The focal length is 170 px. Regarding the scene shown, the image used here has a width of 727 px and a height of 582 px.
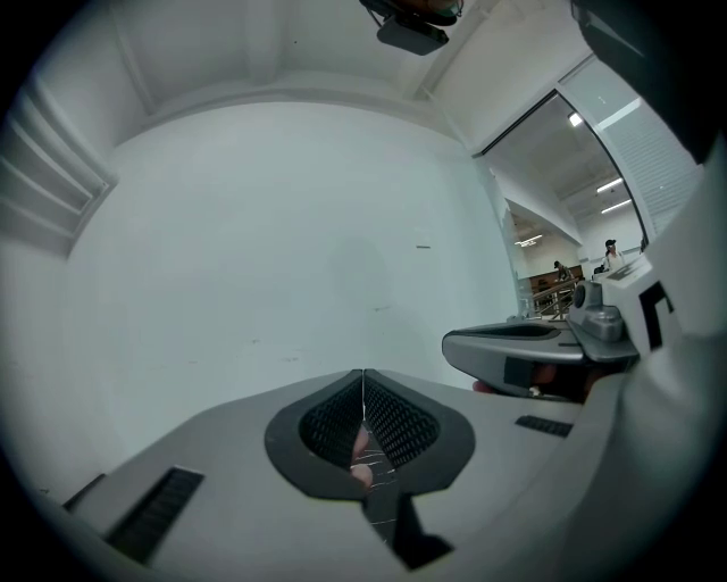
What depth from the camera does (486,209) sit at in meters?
1.050

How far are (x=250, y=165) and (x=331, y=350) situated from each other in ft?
2.883

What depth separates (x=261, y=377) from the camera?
1.721 ft

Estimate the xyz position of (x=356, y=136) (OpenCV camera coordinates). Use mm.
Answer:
(-36, -857, 772)

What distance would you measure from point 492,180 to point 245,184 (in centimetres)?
186.9

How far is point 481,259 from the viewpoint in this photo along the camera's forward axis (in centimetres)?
93.8

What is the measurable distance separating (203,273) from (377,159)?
0.972 metres

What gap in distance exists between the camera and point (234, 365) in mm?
500

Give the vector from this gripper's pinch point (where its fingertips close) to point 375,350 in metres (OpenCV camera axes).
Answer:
(0.043, 0.193, 0.556)

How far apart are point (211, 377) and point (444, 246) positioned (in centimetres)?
119.6

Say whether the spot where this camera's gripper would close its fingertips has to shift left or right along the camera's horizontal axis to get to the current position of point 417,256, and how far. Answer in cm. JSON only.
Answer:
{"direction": "right", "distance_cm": 25.2}

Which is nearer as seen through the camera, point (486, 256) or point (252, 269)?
point (252, 269)

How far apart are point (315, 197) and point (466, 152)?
4.681 feet

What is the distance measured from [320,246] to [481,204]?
119.4 centimetres

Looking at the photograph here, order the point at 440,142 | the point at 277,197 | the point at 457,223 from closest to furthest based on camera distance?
the point at 277,197 → the point at 457,223 → the point at 440,142

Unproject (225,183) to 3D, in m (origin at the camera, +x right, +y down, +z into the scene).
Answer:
(-0.589, -0.457, 0.549)

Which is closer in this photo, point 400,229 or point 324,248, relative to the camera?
point 324,248

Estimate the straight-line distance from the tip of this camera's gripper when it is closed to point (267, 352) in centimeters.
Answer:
58.4

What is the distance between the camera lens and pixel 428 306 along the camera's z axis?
768 mm

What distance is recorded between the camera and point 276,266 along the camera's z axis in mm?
593

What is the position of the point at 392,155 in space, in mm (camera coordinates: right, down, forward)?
(171, -774, 829)

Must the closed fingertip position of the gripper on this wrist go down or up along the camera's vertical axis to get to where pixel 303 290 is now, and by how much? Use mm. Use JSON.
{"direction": "up", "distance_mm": 50}

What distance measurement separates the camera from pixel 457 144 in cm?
109.2

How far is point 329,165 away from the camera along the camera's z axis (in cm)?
70.4

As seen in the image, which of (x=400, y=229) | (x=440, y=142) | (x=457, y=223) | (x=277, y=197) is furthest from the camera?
(x=440, y=142)

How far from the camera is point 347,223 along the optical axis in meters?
0.697

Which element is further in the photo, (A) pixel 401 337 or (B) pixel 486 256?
(B) pixel 486 256
